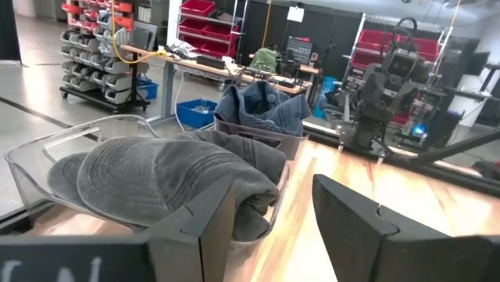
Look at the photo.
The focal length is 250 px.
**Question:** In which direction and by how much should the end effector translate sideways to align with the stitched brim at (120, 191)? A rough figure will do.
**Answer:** Left 12 cm.

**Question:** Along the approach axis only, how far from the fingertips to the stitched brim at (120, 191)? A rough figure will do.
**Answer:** Approximately 9 cm.

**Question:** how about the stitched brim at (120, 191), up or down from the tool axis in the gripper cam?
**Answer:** Down.

